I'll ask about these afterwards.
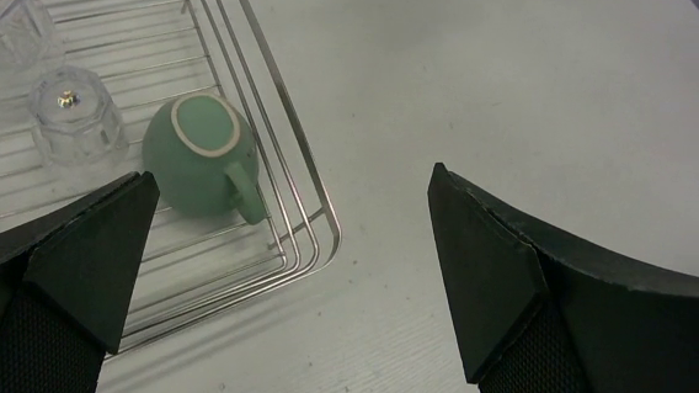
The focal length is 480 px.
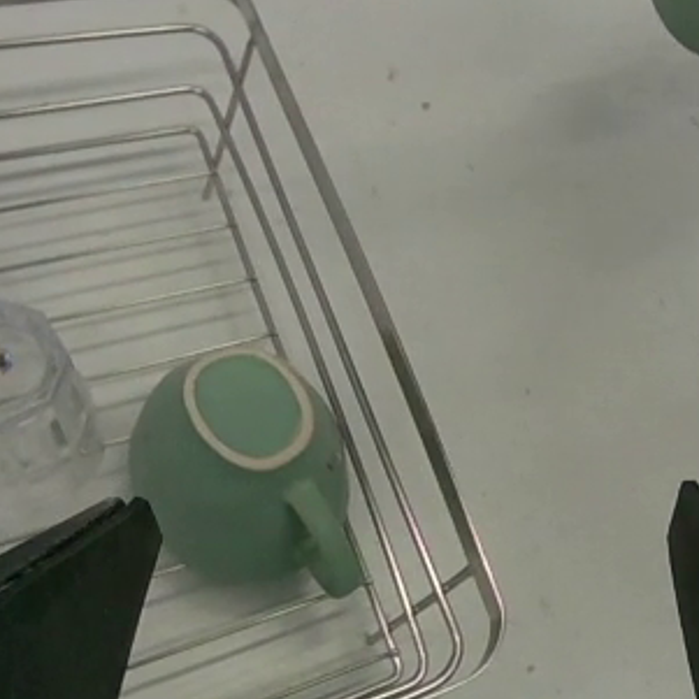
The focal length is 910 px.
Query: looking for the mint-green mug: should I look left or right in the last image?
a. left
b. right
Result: a. left
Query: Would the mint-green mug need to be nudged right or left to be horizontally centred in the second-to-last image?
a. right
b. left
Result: a. right
